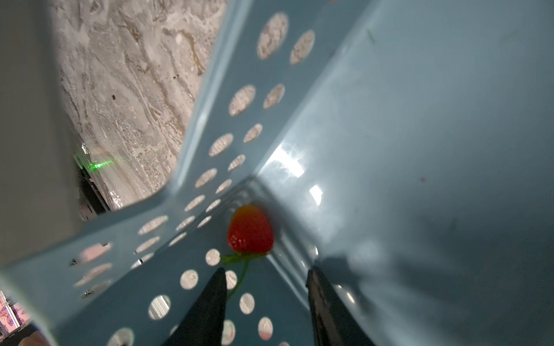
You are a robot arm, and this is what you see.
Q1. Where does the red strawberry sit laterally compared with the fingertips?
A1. left 1.0 centimetres

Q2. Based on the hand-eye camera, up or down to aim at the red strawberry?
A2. up

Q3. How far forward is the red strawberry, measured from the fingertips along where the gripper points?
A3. 1.1 centimetres

